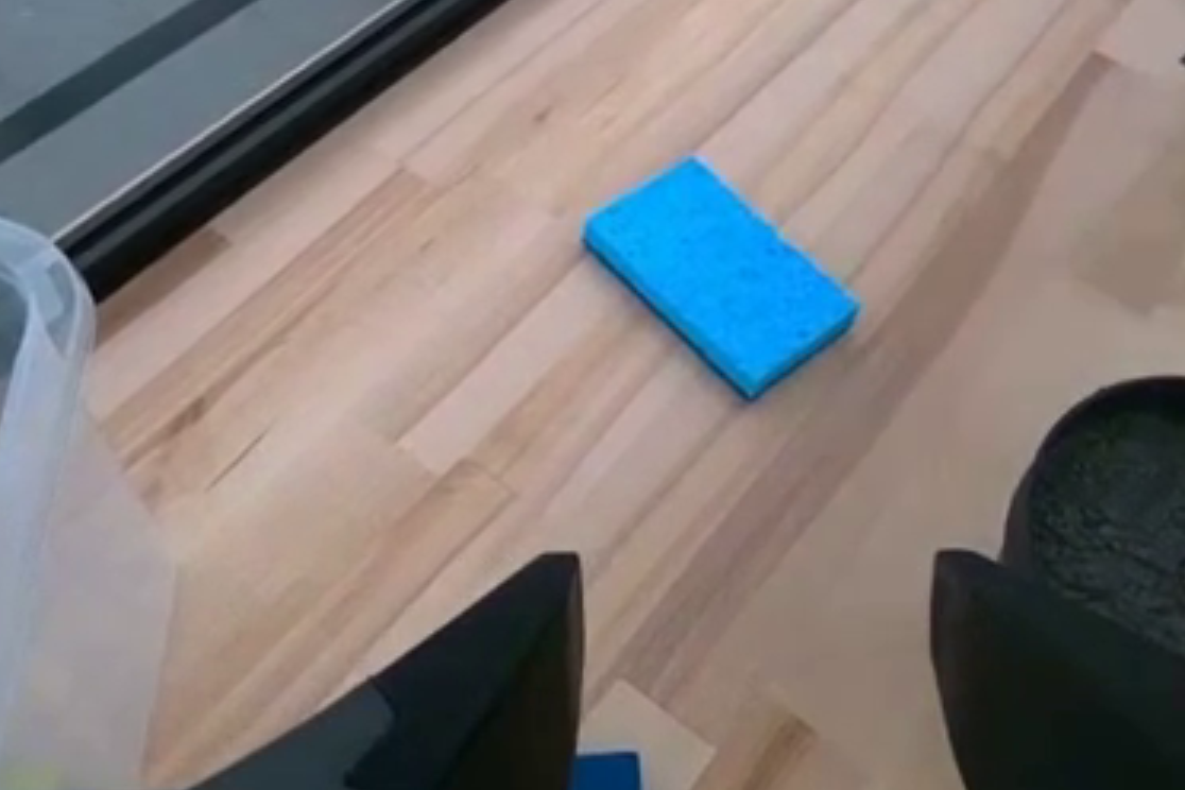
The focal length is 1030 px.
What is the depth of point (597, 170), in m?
0.46
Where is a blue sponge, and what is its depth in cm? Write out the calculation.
Location: (686, 243)
Edge pixels: (632, 196), (809, 356)
Size in the image = √((809 - 632)² + (356 - 196)²) = 239 px
Actual size ≈ 10.3 cm
Distance = focal length · actual size / size in the image = 1030 · 10.3 / 239 = 44.4 cm
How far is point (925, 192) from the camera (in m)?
0.48
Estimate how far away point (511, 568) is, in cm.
36.5
